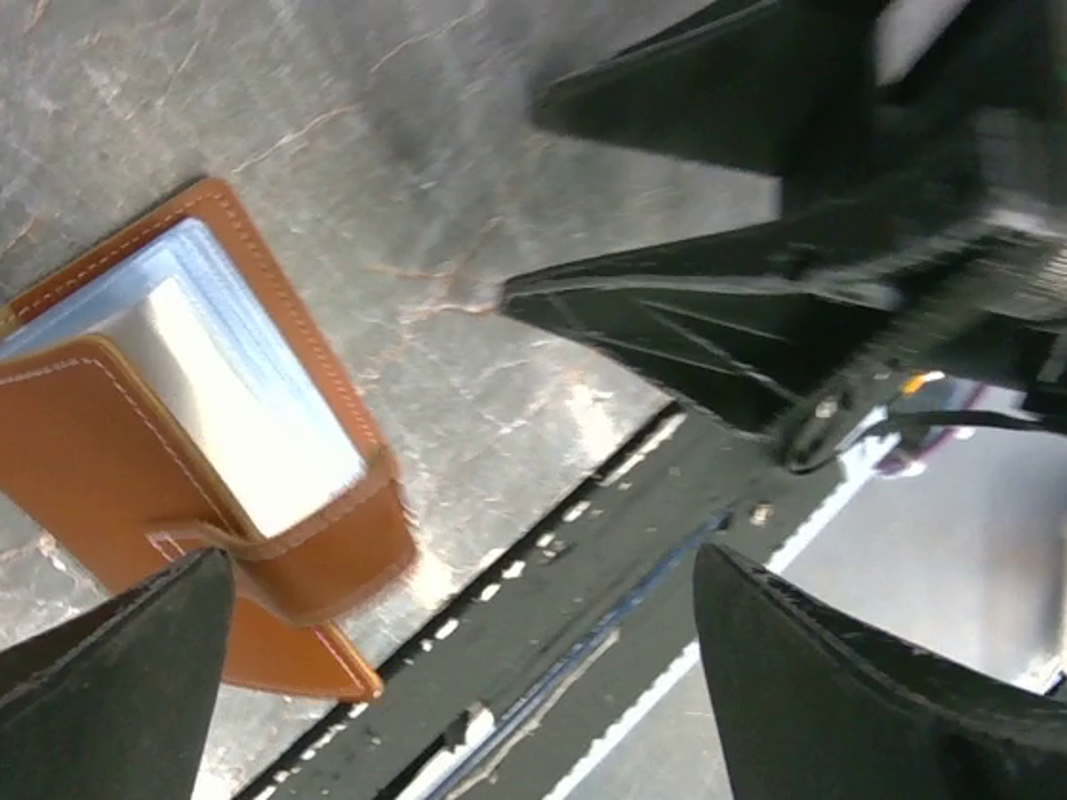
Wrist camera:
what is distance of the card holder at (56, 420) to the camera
0.164m

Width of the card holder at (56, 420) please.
0.085m

